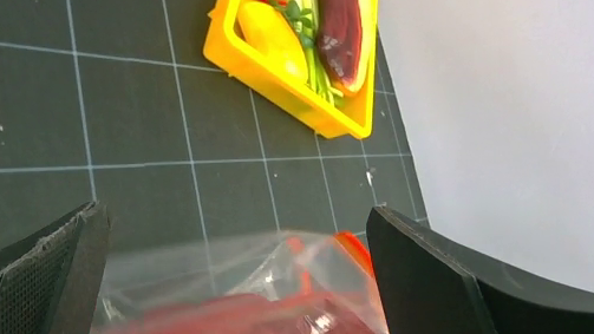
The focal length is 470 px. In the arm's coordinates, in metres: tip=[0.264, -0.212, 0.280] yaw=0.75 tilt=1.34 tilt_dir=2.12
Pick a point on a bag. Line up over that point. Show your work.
Bag: at (224, 272)
Spot straight below the gripper: (9, 295)
Offset right in the image ≈ 0.193 m
Offset up in the image ≈ 0.035 m
Image right, in the arm's axes = (cos(yaw), sin(yaw)) = (cos(0.75), sin(0.75)) = (0.732, 0.682)
Image up, in the arm's axes = (-sin(yaw), cos(yaw)) = (-0.682, 0.732)
Move = offset right * image right + offset up * image up = 0.193 * (0.732, 0.682) + 0.035 * (-0.682, 0.732) = (0.117, 0.157) m
Goal = tip + move = (0.264, -0.212) + (0.117, 0.157) = (0.381, -0.055) m
Length of the move = sqrt(0.117^2 + 0.157^2) = 0.196 m
Lined up already (within 0.02 m)? 0.196 >= 0.02, so no
